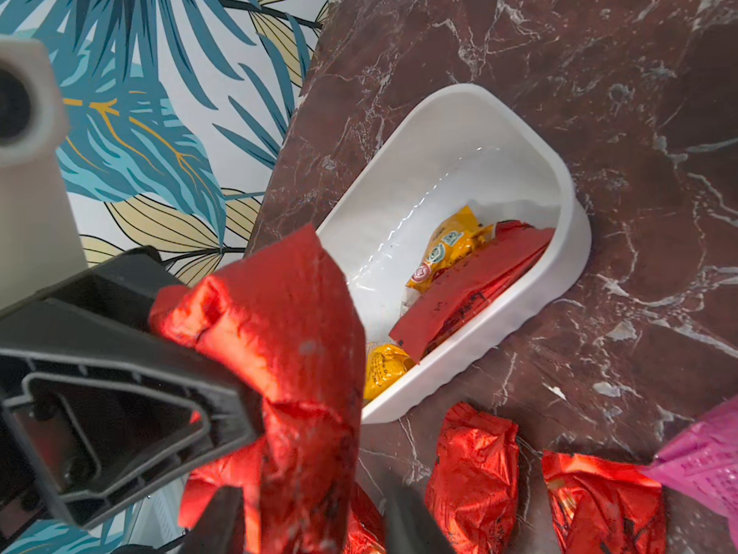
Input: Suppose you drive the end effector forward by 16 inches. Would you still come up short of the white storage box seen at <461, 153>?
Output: no
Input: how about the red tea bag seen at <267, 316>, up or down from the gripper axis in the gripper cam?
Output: up
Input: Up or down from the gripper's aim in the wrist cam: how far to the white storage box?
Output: up 0.7 inches
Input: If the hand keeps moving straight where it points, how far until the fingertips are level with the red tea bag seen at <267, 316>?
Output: approximately 1.0 inches
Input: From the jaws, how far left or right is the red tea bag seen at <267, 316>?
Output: left 0.5 inches
